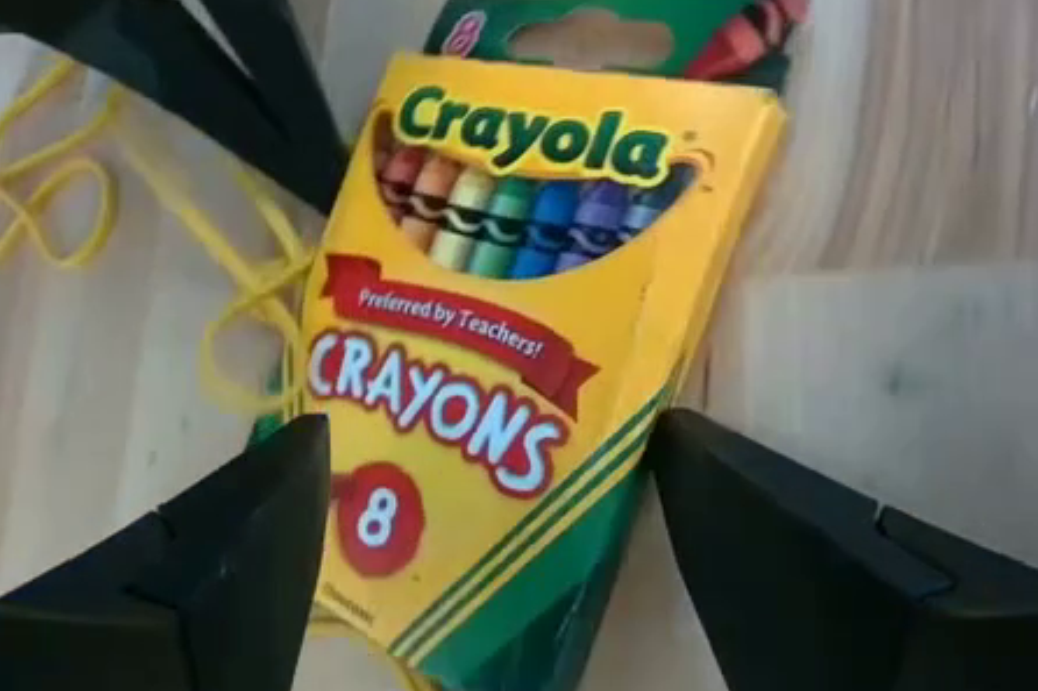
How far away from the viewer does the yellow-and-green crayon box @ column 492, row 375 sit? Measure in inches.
About 4.3 inches.
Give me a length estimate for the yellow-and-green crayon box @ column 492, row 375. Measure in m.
About 0.089 meters.
